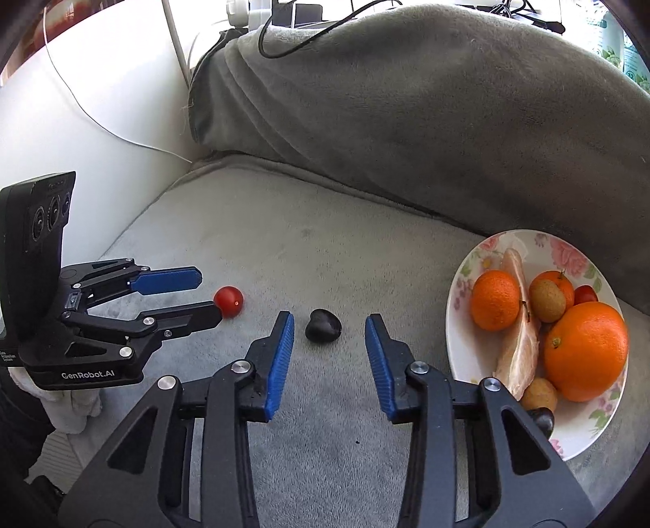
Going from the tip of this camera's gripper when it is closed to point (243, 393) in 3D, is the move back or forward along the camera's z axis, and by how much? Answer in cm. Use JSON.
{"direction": "back", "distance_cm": 6.1}

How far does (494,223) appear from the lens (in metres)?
0.19

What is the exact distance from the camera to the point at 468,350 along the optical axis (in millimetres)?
123

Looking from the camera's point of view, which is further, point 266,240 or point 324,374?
point 266,240

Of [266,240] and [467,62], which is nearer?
[467,62]

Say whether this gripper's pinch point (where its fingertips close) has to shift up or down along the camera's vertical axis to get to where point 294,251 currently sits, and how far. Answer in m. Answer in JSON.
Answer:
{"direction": "up", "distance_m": 0.041}

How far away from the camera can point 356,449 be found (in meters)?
0.12

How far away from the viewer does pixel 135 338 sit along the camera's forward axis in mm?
100

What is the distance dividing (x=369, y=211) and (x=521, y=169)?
15.1cm

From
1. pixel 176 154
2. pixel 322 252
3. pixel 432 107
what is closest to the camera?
pixel 432 107

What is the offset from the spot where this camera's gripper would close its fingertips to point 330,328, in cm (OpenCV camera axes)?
(0.2, 1.1, 3.0)

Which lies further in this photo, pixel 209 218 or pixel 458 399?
pixel 209 218

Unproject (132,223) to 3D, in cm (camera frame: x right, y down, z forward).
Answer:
(-33.3, -5.7, 33.2)

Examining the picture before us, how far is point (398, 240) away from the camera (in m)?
0.22

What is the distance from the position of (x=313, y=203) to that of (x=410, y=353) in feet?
0.69

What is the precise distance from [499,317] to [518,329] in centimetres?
1.5

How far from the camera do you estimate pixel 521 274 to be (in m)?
0.13

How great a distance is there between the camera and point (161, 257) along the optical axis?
10.03 inches

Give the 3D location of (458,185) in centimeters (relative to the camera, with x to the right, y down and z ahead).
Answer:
(11.1, -6.1, 18.5)

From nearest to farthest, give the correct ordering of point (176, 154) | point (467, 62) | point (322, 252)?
point (467, 62) → point (322, 252) → point (176, 154)

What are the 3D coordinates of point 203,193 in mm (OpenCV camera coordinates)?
(-182, -93, 331)

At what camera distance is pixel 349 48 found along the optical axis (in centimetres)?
13.7

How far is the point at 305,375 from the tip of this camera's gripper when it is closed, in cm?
5.1

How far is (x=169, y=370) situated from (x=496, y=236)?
0.28m

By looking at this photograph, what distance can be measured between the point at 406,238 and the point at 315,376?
14.0cm

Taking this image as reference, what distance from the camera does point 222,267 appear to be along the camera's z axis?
0.752 feet

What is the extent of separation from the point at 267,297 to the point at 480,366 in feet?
0.54
